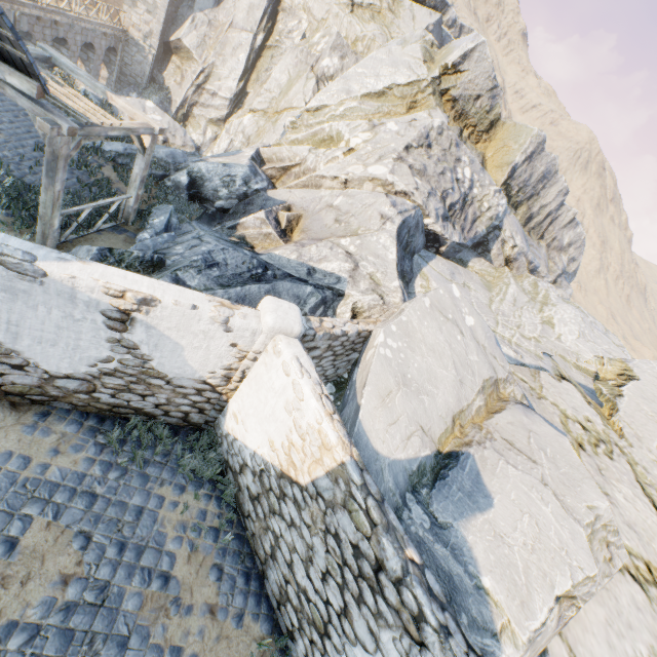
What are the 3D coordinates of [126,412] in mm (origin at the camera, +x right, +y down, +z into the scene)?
(-3672, 1523, 5980)

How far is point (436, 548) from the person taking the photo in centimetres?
450

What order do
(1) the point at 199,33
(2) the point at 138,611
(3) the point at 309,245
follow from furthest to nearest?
(1) the point at 199,33, (3) the point at 309,245, (2) the point at 138,611

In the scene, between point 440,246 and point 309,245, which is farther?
point 440,246

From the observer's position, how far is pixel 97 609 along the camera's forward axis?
425 cm

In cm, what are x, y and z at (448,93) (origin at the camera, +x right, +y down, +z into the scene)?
(719, -1410, 1975)

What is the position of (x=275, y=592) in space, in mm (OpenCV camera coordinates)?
(-849, 4247, 5277)

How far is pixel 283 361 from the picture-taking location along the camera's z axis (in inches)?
203

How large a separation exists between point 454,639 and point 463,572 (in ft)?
2.98

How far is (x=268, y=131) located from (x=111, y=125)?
17380 mm

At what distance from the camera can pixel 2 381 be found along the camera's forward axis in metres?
4.96

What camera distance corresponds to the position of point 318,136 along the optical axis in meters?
14.9

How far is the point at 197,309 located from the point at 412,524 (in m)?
4.42

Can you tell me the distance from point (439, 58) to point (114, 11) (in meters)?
26.4

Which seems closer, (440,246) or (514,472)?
(514,472)

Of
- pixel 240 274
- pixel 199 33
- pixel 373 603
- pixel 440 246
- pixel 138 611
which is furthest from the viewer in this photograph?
pixel 199 33

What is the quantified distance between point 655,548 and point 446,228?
1182 cm

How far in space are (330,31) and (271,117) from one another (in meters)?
7.47

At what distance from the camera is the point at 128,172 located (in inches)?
458

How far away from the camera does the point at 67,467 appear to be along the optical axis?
5.09 m

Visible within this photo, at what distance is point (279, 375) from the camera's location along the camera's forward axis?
5.22 metres

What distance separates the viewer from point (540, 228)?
918 inches

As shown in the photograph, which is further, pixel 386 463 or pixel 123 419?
pixel 123 419
